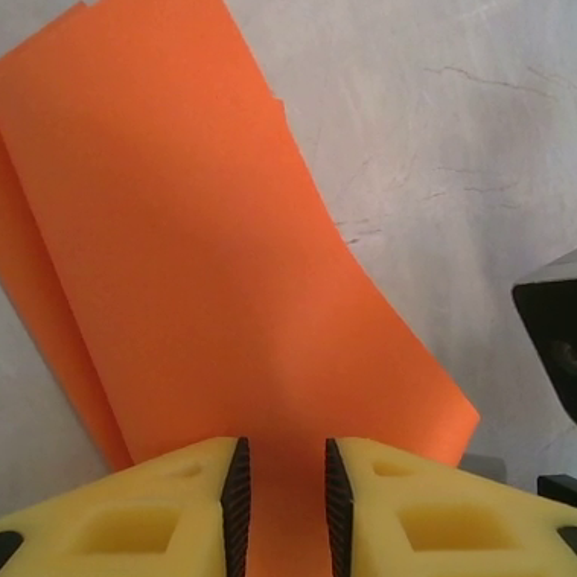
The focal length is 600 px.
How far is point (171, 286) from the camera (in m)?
0.091
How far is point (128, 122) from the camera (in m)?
0.089
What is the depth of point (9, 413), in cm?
8.3
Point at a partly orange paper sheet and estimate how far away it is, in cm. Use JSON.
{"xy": [191, 255], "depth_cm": 9.3}
